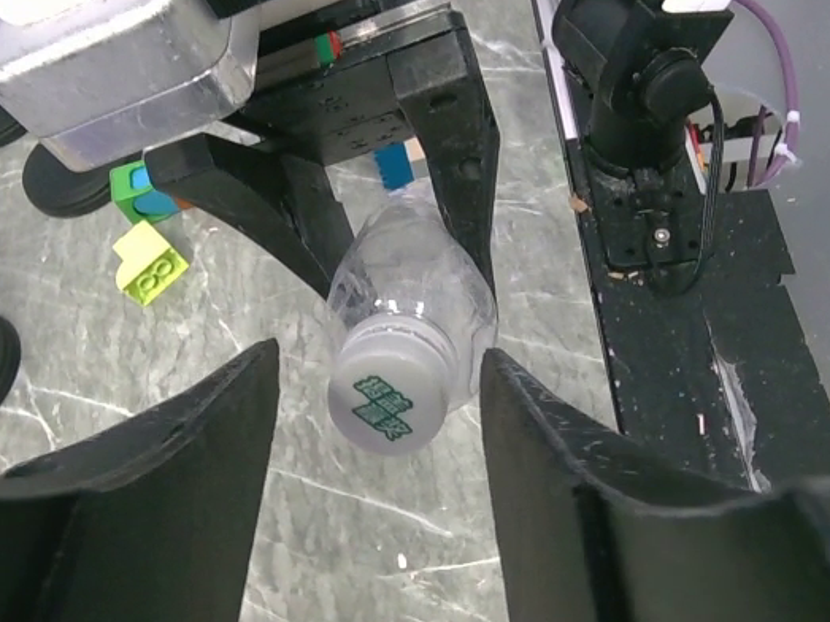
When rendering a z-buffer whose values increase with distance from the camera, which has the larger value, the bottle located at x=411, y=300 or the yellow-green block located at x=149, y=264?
the yellow-green block
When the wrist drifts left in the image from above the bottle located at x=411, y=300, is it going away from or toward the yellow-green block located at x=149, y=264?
toward
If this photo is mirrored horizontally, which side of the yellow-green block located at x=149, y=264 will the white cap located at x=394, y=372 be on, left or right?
left
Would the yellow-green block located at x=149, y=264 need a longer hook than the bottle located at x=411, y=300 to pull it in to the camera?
yes
